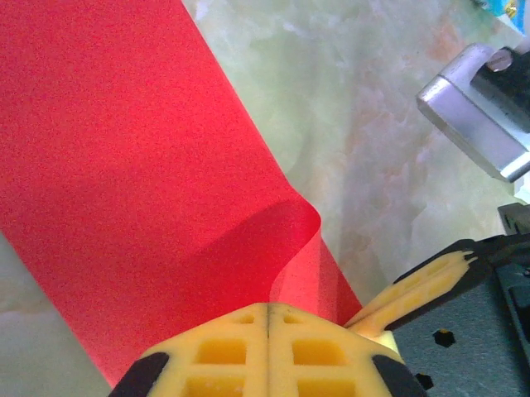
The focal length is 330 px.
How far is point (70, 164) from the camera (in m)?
0.107
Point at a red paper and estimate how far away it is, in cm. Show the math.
Location: (151, 212)
Edges: (22, 259), (246, 114)
Size in the image = √((246 - 22)² + (259 - 114)²) = 267 px
True size ≈ 9.7 cm
Depth = focal length × true size / size in the image = 330 × 9.7 / 267 = 12.0 cm
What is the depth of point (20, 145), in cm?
10.1
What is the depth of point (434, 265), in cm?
13.5
